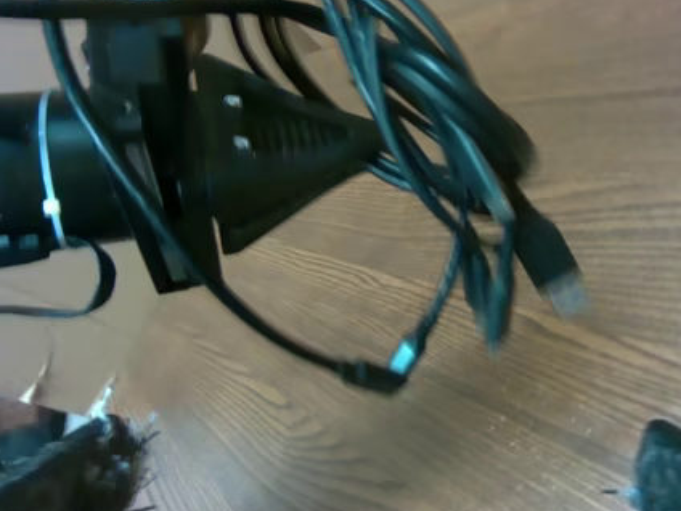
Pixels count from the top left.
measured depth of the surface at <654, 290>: 33.2 cm.
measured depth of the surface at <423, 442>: 41.2 cm.
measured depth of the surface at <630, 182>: 38.1 cm.
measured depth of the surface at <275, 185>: 19.3 cm.
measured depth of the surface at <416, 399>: 43.5 cm.
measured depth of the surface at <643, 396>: 30.8 cm.
